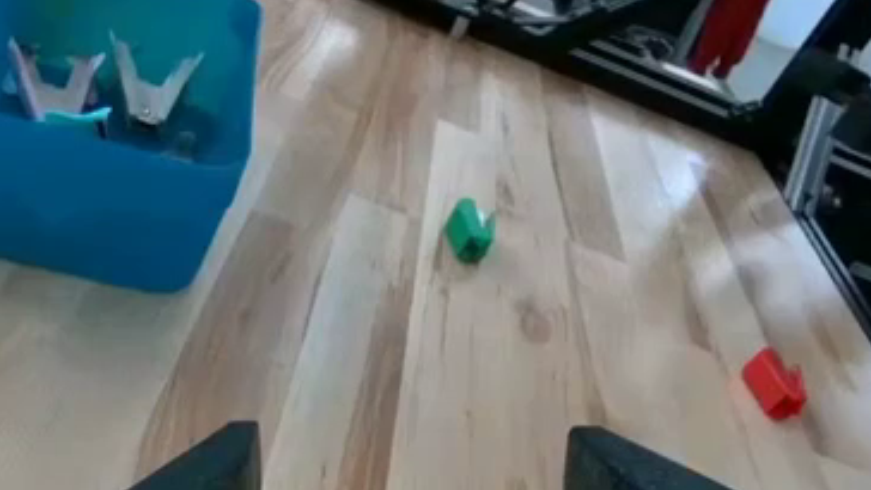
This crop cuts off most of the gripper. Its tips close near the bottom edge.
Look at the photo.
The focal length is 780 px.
(1) What is the distance that the fingertips are from the blue bin seen at (68, 237) in cm?
Solution: 22.5
